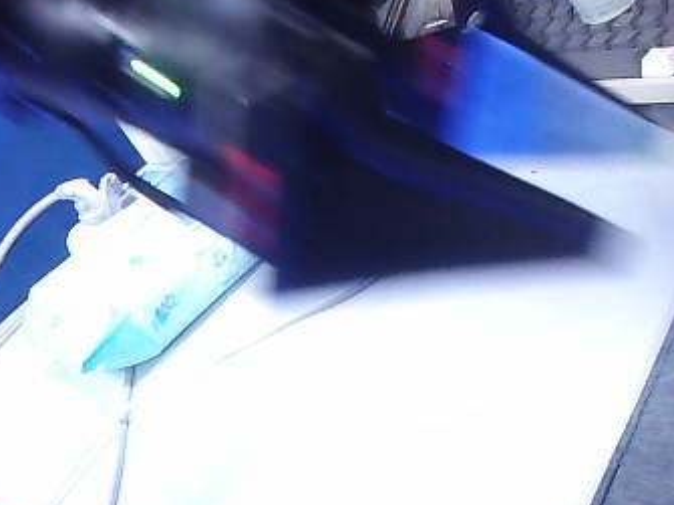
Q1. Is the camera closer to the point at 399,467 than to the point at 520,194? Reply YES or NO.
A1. NO

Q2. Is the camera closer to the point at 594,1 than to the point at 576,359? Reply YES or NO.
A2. NO

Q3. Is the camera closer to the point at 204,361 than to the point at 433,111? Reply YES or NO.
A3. NO

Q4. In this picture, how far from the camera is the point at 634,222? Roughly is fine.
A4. Maybe 518 millimetres.

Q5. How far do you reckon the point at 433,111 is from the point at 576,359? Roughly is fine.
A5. Somewhere around 196 millimetres.

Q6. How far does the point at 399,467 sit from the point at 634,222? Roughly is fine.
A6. Approximately 199 millimetres.

